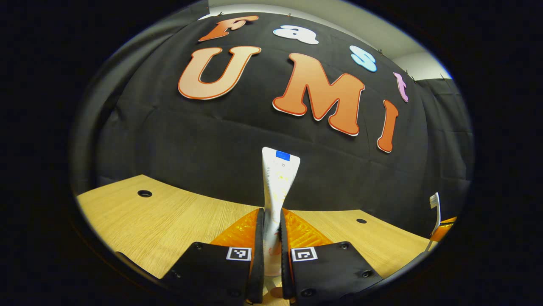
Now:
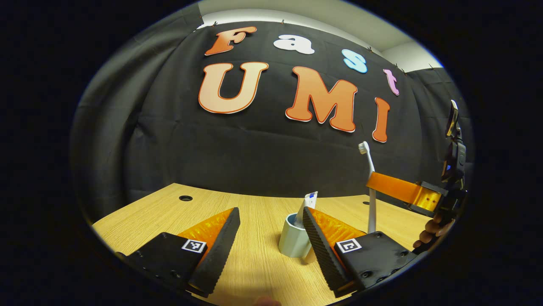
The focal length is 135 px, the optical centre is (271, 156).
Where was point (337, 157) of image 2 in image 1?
[333, 163]
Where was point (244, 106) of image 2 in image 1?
[224, 92]
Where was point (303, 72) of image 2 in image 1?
[301, 59]
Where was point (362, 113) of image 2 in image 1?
[368, 115]
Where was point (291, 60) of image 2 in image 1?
[289, 48]
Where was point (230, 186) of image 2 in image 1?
[198, 186]
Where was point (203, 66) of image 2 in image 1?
[193, 51]
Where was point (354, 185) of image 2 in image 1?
[349, 199]
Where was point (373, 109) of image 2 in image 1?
[380, 112]
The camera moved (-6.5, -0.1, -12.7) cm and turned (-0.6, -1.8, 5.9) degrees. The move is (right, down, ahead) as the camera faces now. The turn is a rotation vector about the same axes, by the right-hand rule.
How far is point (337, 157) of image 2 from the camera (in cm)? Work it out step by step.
In image 1: (333, 163)
Lens distortion: too large to triangulate
Depth ≈ 63.8 cm
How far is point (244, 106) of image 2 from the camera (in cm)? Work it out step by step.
In image 1: (224, 92)
Lens distortion: too large to triangulate
Depth ≈ 55.6 cm
